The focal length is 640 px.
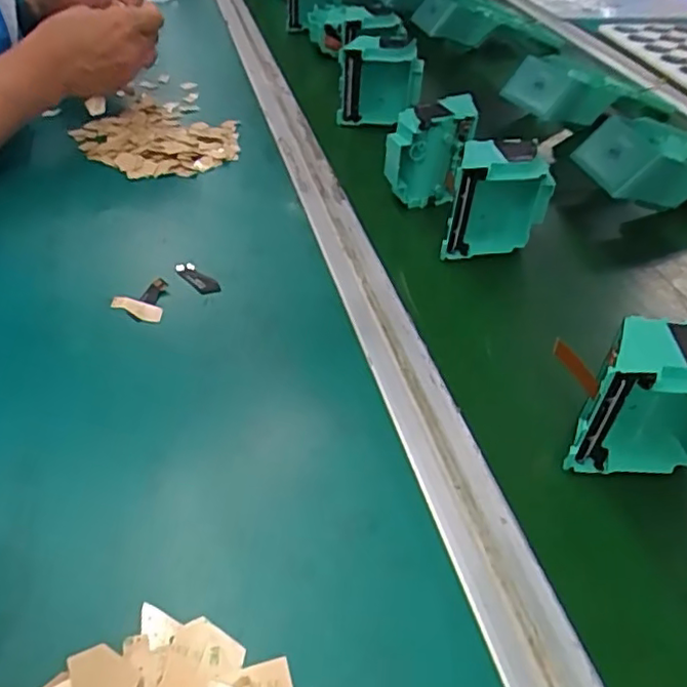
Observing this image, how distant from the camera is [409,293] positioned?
46.6 cm

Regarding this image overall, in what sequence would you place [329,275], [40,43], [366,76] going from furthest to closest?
[366,76], [40,43], [329,275]

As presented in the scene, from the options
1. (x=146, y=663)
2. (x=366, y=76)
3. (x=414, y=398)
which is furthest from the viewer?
(x=366, y=76)

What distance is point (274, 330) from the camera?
411 mm

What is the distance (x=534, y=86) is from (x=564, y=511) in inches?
18.25

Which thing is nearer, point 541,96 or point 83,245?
point 83,245

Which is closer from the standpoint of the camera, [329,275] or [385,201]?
[329,275]

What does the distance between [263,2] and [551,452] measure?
2.825 feet

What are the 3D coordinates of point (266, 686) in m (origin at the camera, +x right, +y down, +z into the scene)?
(-0.029, 0.130, 0.241)

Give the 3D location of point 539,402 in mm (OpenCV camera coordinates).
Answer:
(112, 34, 363)

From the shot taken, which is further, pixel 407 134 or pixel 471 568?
pixel 407 134

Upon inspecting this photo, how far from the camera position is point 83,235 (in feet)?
1.53

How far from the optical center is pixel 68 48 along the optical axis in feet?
1.74

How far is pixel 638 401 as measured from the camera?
34.7 centimetres

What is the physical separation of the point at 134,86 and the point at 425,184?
349mm

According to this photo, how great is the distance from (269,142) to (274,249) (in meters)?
0.18

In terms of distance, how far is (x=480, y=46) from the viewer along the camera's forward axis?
817mm

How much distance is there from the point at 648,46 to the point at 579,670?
81.9cm

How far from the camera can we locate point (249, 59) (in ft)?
2.47

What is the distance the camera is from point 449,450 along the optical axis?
0.33m

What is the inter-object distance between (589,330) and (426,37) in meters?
0.50

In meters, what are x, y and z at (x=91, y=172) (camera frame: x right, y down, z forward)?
(-0.211, -0.143, 0.535)

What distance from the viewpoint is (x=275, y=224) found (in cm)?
48.5
